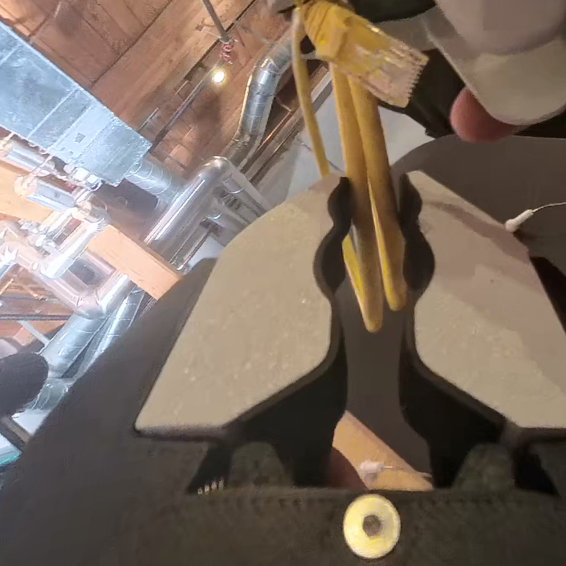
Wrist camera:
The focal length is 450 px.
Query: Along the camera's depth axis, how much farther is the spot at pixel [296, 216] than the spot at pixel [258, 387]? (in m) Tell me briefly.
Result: It's 0.033 m deeper.
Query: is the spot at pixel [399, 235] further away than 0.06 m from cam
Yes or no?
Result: yes
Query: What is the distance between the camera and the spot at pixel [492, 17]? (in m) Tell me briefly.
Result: Maybe 0.075 m.
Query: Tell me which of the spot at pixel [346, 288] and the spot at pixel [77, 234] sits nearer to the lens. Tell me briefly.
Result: The nearer one is the spot at pixel [346, 288].
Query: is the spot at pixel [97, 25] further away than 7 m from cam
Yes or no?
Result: no
